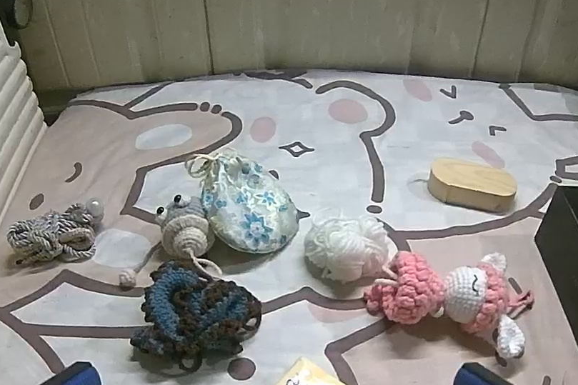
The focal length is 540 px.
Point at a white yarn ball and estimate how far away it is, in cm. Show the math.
Location: (344, 248)
Edges: (349, 219), (351, 283)
Size in the image = sqrt((351 - 349)^2 + (283 - 219)^2) = 64 px
Physical size ≈ 5.3 cm
Depth = focal length * physical size / size in the image = 540 * 5.3 / 64 = 44.7 cm
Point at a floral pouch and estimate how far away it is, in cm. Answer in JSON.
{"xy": [250, 208], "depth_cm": 46.0}
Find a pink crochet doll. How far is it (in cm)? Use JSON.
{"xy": [450, 298], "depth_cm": 39.6}
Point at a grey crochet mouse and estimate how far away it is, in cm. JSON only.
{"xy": [183, 226], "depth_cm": 44.3}
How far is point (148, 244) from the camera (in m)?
0.487
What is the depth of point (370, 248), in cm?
43.3
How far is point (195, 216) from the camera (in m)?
0.446
